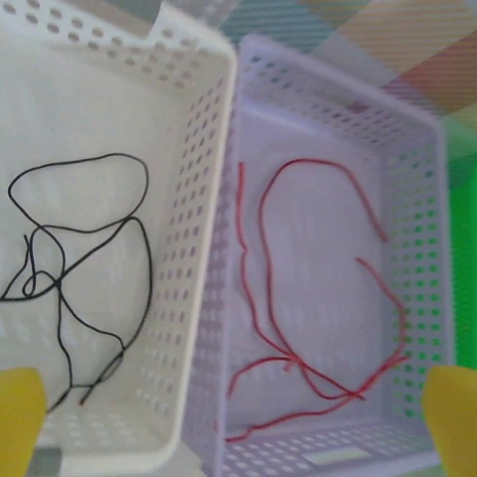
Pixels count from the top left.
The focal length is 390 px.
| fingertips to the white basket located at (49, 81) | 14.0 cm to the left / 5.1 cm up / 25.6 cm forward. |
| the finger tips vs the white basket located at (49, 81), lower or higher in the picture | Lower. |
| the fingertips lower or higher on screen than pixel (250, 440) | Higher. |
